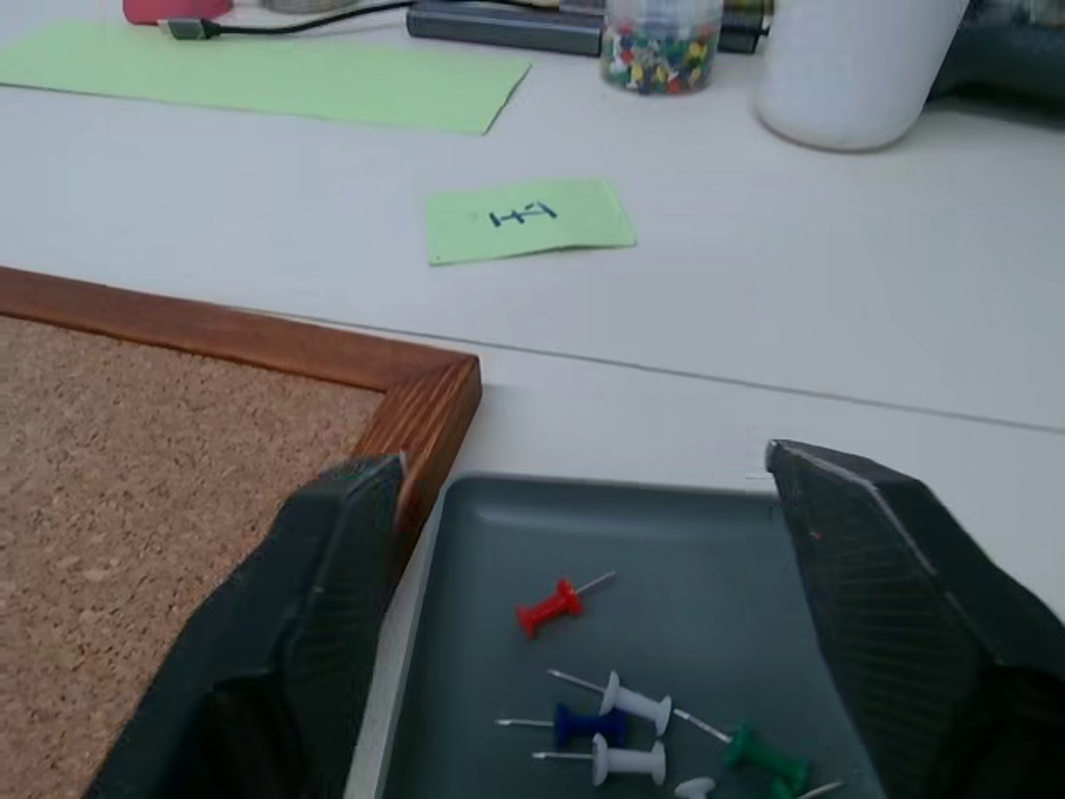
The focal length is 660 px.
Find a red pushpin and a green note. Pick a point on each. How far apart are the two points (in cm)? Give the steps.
Red pushpin: at (563, 603), depth ≈ 13.9 cm
Green note: at (541, 215), depth ≈ 25.8 cm
Difference across the image ≈ 11.5 cm
Depth difference = 25.8 − 13.9 = 11.9 cm
Distance = √(difference across the image² + depth difference²) = √(11.5² + 11.9²) = 16.5 cm
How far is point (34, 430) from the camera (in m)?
0.16
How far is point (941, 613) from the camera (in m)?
0.06
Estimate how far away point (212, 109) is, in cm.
32.4
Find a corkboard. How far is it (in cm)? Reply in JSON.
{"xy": [153, 458], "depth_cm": 15.2}
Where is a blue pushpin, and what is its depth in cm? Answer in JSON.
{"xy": [568, 724], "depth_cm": 12.3}
